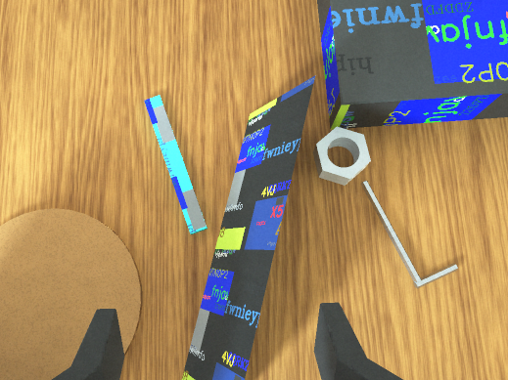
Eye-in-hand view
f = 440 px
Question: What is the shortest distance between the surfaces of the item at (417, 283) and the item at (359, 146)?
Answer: 0.2in.

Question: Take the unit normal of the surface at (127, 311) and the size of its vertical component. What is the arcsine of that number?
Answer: 90 deg.

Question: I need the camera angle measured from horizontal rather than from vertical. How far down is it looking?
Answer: 75 deg.

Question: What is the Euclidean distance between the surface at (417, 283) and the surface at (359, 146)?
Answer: 3.0in.

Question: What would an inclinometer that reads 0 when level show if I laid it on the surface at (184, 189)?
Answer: 0 deg.

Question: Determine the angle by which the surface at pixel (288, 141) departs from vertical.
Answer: 28 deg.

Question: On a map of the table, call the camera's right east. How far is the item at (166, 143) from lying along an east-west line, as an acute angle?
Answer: 69 deg.

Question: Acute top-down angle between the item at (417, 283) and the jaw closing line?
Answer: 67 deg.

